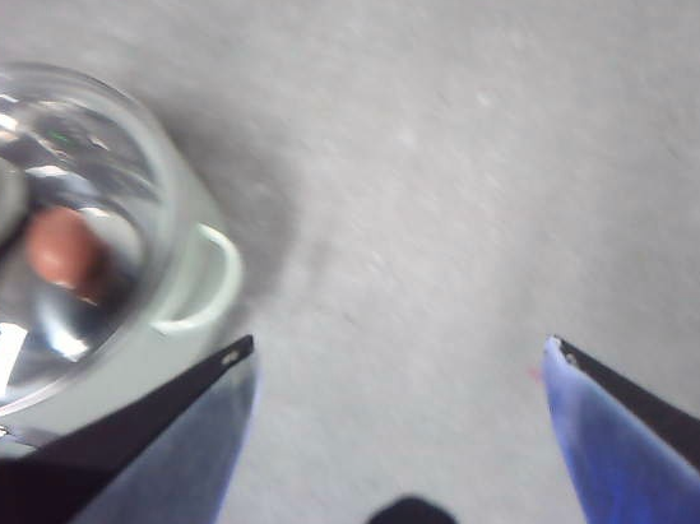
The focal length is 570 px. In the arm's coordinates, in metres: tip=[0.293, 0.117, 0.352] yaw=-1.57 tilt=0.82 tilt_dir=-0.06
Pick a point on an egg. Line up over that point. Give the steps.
Egg: at (61, 249)
Where the gripper would land: (369, 464)
Error right in the image ≈ -0.219 m
Error up in the image ≈ 0.131 m
Image right, in the arm's axes = (cos(yaw), sin(yaw)) = (cos(-1.57), sin(-1.57)) = (0.001, -1.000)
Image up, in the arm's axes = (-sin(yaw), cos(yaw)) = (1.000, 0.001)
Move = error right × image right + error up × image up = -0.219 × (0.001, -1.000) + 0.131 × (1.000, 0.001) = (0.131, 0.219) m
New position = tip + move = (0.293, 0.117) + (0.131, 0.219) = (0.424, 0.336) m
Distance to move = √(0.131² + 0.219²) = 0.255 m
Lined up before moving (within 0.02 m)? 0.255 ≥ 0.02, so no
